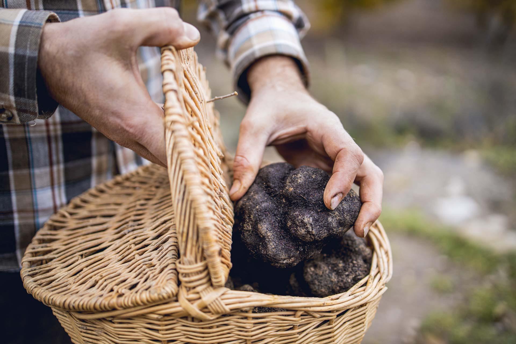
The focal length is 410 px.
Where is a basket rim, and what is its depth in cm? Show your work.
Location: (287, 303)
Edges: (78, 318), (390, 274)
Size in the image = sqrt((390 - 78)^2 + (318 - 274)^2) = 315 px
Actual size ≈ 21.1 cm
Depth = focal length * actual size / size in the image = 410 * 21.1 / 315 = 27.5 cm
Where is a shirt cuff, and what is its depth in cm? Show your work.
Location: (262, 46)
Edges: (232, 66), (294, 29)
Size in the image = sqrt((294 - 232)^2 + (66 - 29)^2) = 72 px
Actual size ≈ 7.7 cm
Depth = focal length * actual size / size in the image = 410 * 7.7 / 72 = 43.8 cm
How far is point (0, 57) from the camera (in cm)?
26.1
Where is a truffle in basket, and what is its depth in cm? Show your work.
Location: (290, 215)
Edges: (233, 227), (359, 201)
Size in the image = sqrt((359 - 233)^2 + (227 - 201)^2) = 129 px
Actual size ≈ 9.9 cm
Depth = focal length * actual size / size in the image = 410 * 9.9 / 129 = 31.5 cm
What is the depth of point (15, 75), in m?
0.26
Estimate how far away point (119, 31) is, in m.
0.25
